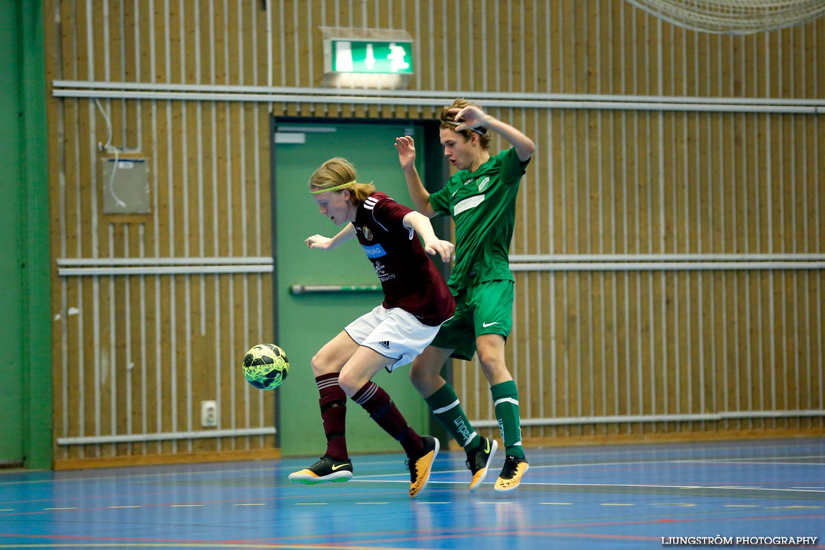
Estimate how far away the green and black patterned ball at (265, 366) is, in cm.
1283.4
